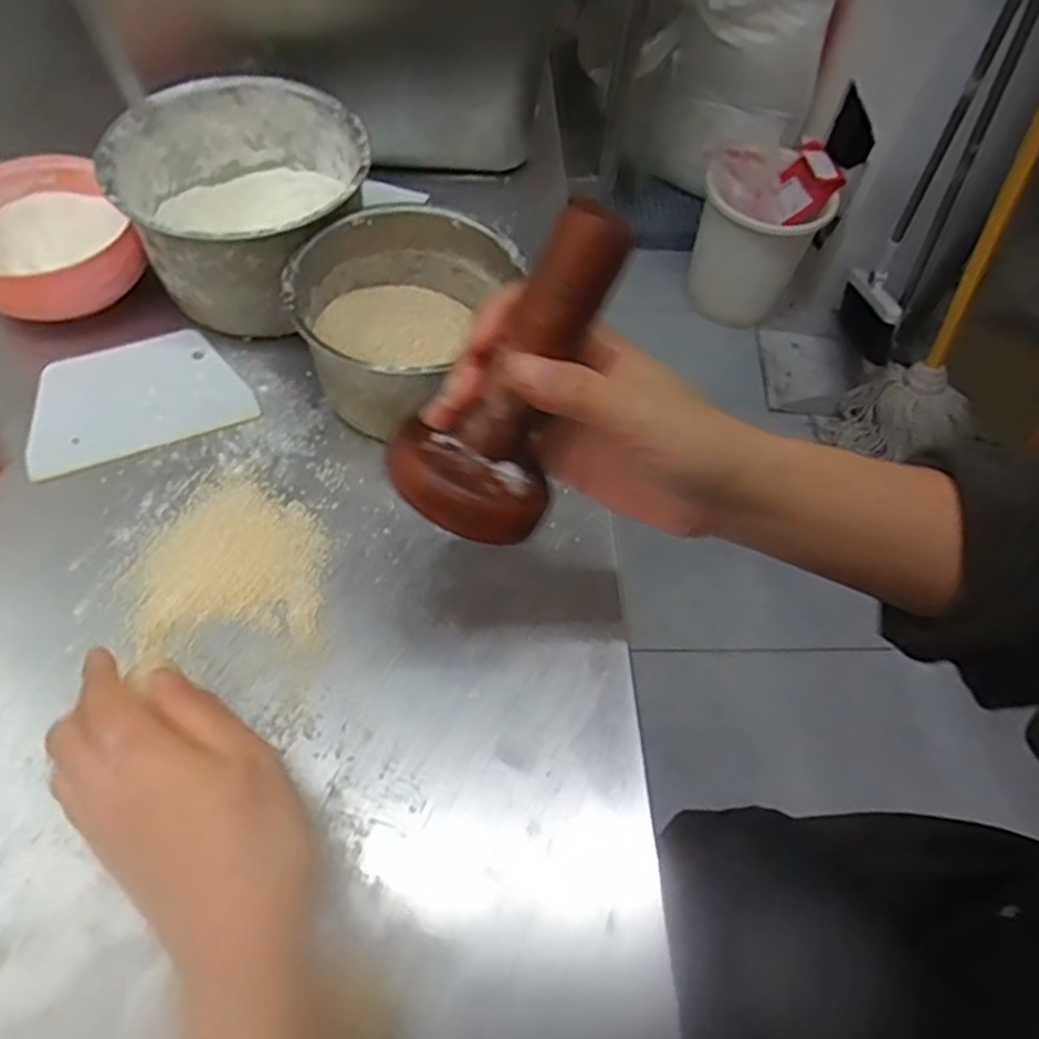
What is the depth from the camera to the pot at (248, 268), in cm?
48.7
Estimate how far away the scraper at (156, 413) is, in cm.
45.9
